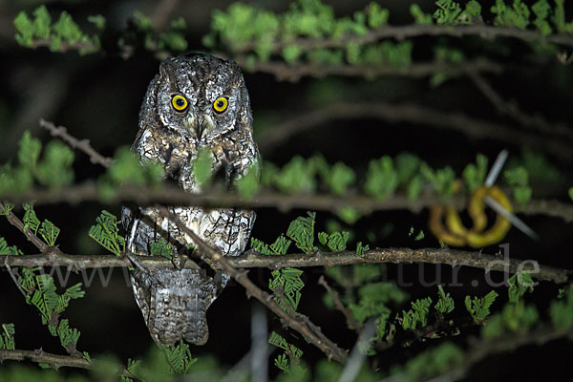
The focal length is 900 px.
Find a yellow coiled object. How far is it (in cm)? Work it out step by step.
Location: (477, 219)
Endpoints: (432, 231), (511, 209)
Apparent size = √((511 - 432)² + (231 - 209)²) = 82 px
Actual size ≈ 4.6 cm
Depth = focal length · actual size / apparent size = 900 · 4.6 / 82 = 50.5 cm
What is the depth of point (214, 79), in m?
0.829
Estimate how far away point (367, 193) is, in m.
0.495
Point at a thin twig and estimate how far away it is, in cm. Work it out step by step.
Location: (262, 294)
Endpoints: (159, 208), (344, 361)
Apparent size = √((344 - 159)² + (361 - 208)²) = 240 px
Actual size ≈ 15.1 cm
Depth = focal length · actual size / apparent size = 900 · 15.1 / 240 = 56.6 cm
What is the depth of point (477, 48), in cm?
67.3
